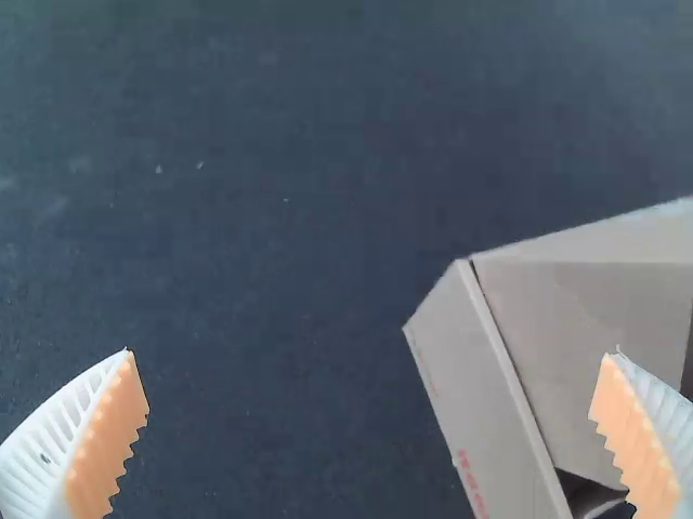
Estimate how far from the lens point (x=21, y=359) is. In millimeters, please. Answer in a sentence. In this image, the depth of point (x=21, y=359) is roughly 267 millimeters.
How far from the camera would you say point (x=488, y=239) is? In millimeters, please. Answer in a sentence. Measured from the camera, point (x=488, y=239) is 368 millimeters away.
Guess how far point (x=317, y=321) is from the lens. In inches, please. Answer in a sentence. From the viewpoint of this photo, point (x=317, y=321) is 12.6 inches away.
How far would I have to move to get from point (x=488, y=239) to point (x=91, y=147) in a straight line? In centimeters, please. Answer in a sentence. A string stretched from point (x=488, y=239) to point (x=91, y=147) would measure 25.7 centimeters.
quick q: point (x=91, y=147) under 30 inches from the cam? Yes.
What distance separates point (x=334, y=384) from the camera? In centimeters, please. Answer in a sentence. From the lens, point (x=334, y=384) is about 30.8 centimeters away.
